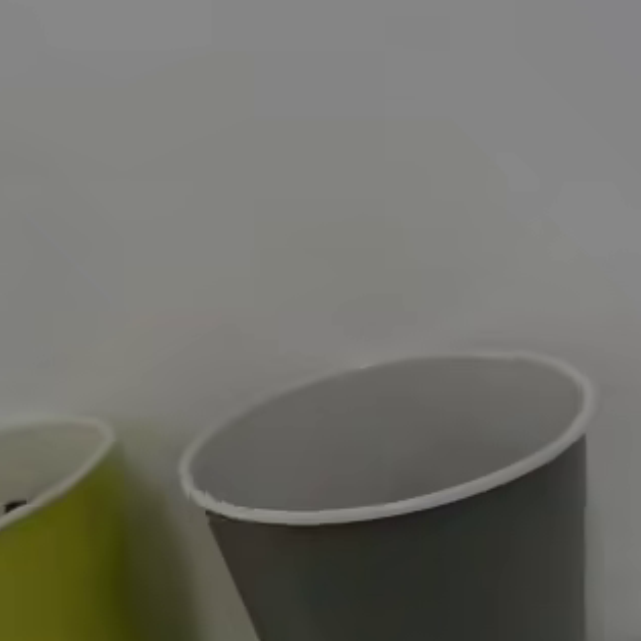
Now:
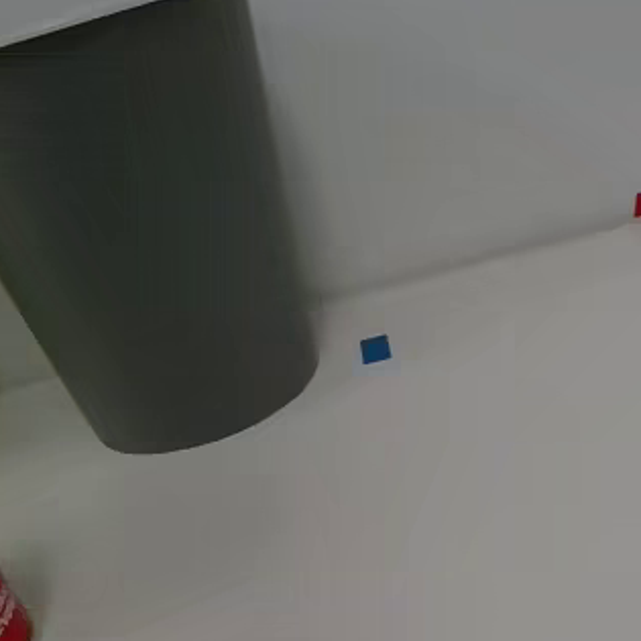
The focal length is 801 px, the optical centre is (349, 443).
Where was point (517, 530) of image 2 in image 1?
out of view
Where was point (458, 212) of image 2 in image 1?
out of view
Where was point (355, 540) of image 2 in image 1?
out of view
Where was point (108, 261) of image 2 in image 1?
out of view
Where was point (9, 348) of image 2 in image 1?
out of view
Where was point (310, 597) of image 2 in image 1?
out of view
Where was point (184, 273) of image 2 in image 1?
out of view
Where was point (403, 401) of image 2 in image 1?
out of view
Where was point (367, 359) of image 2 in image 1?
out of view
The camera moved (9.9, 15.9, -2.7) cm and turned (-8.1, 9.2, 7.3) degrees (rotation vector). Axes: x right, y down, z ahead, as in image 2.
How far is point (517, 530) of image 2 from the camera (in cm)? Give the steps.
In image 1: out of view, so can't triangulate
Depth ≈ 34.6 cm
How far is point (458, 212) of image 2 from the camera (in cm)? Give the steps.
In image 1: out of view, so can't triangulate
Depth ≈ 60.2 cm
